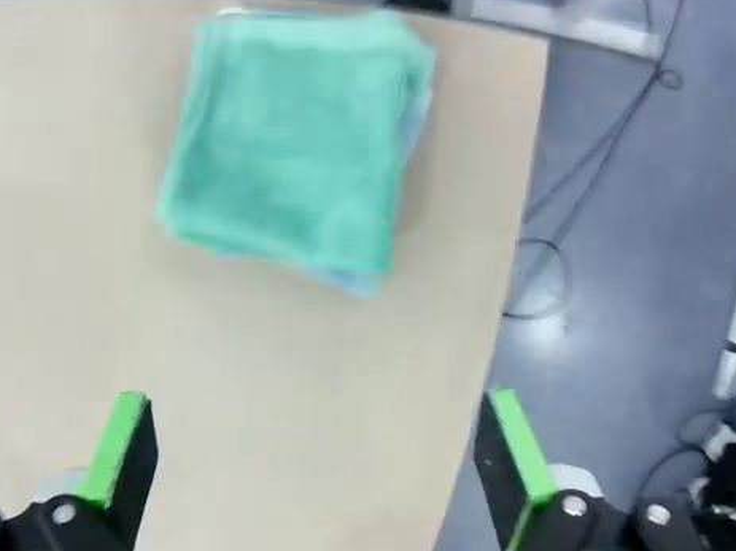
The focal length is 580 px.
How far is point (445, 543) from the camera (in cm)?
150.2
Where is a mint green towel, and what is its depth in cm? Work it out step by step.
Pixel: (301, 146)
Edges: (270, 260), (324, 15)
Span in the image = sqrt((324 - 270)^2 + (260 - 15)^2) = 251 px
Physical span ≈ 17.8 cm
Depth = focal length * physical span / span in the image = 580 * 17.8 / 251 = 41.1 cm
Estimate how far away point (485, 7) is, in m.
1.154
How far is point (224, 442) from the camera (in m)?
0.514
